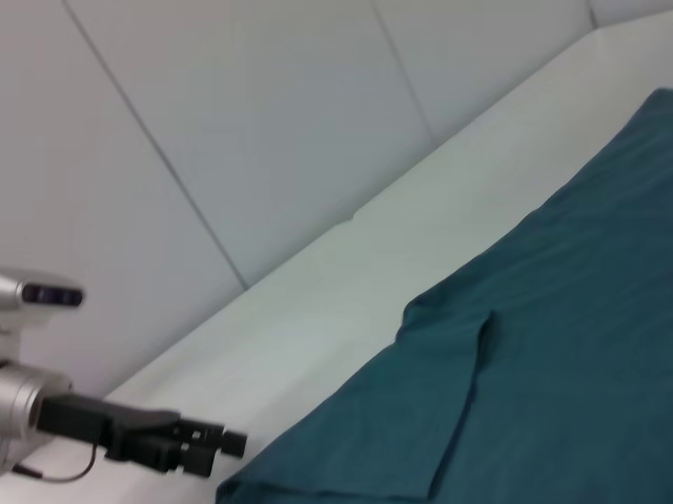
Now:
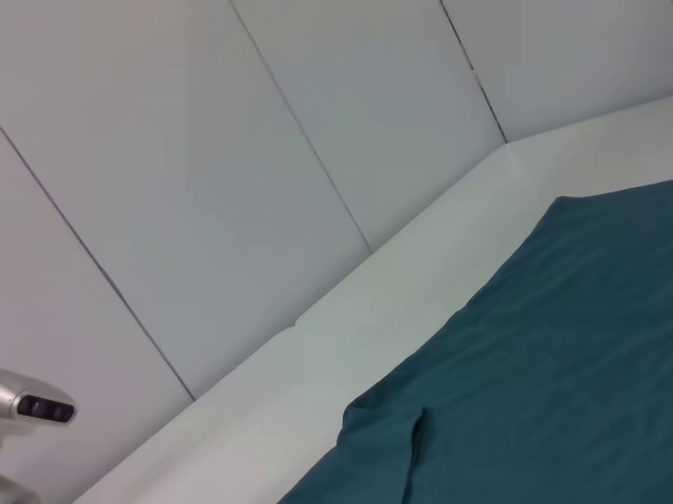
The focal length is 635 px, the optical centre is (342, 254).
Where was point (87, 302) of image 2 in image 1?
[142, 182]
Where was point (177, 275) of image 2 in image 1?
[233, 160]
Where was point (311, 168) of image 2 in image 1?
[378, 50]
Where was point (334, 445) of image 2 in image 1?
[393, 342]
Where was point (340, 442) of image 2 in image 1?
[398, 339]
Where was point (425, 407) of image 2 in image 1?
[493, 310]
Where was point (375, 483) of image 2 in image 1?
[436, 383]
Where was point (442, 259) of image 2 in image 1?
[516, 155]
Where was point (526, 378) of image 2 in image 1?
[612, 285]
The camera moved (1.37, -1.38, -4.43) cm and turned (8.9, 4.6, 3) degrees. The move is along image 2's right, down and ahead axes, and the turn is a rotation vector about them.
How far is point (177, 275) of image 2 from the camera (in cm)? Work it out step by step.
Same point in image 1: (233, 160)
Lens distortion: small
With the camera's turn undone = (233, 160) rotated by (-8.9, -4.6, -3) degrees = (179, 266)
Shift in y = 266 − 275 = -9 px, too small to triangulate
Depth by eye ≈ 92.7 cm
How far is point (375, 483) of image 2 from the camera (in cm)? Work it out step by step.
Same point in image 1: (436, 383)
Lens distortion: small
With the camera's turn undone = (436, 383) rotated by (-8.9, -4.6, -3) degrees = (397, 484)
Shift in x = 397 − 375 = 22 px
Pixels from centre = 397 − 342 = 55 px
Depth = (focal length × move right − pixels from centre × move ahead) ÷ shift = (635 × 1.37 − 55 × (-4.43)) ÷ 22 = (869.95 − (-243.65)) ÷ 22 = 1113.6 ÷ 22 = 50.6 cm
